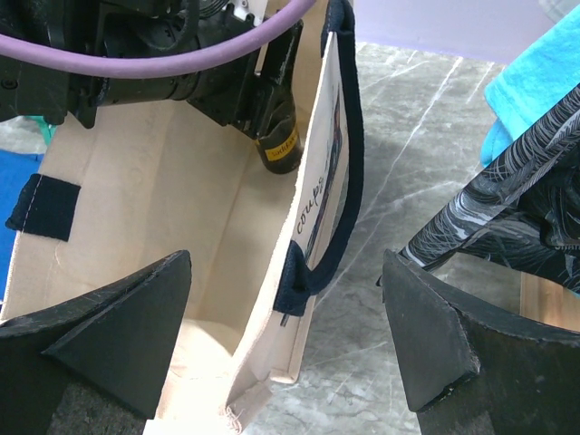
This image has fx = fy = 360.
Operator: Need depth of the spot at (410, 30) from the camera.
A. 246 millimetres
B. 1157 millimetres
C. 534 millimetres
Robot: C
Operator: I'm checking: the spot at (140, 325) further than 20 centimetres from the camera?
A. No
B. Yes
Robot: A
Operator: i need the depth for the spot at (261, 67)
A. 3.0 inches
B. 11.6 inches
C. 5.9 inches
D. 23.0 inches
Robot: B
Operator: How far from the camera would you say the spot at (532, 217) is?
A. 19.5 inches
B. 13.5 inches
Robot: B
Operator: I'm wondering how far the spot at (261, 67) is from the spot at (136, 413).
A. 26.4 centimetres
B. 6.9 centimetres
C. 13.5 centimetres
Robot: A
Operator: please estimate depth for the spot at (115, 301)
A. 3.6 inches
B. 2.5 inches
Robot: A
